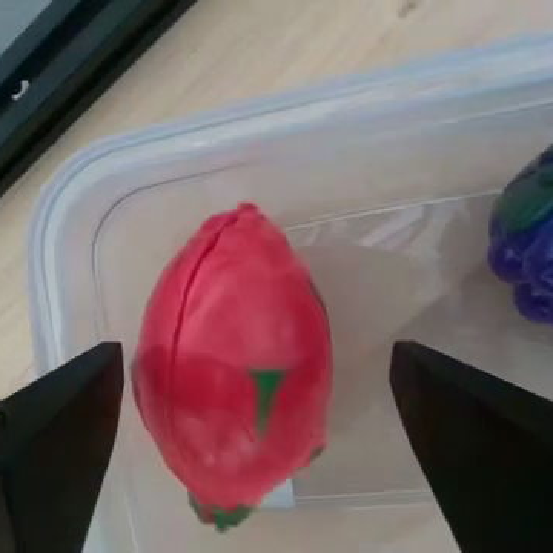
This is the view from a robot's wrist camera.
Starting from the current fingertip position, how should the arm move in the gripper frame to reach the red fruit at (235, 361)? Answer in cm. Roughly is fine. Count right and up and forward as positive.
[-1, 1, -1]
